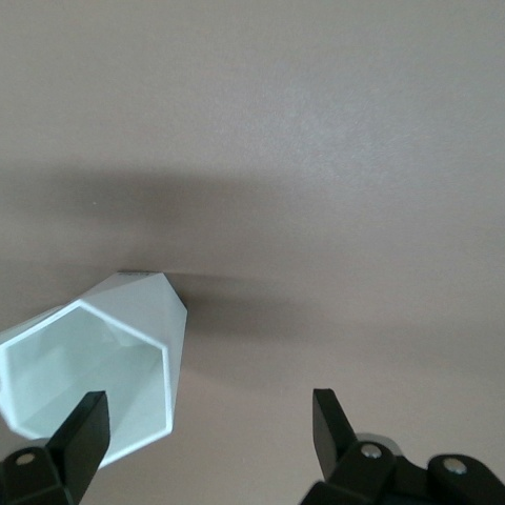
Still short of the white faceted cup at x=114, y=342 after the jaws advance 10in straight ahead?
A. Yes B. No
B
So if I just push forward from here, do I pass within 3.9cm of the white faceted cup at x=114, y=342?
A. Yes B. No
B
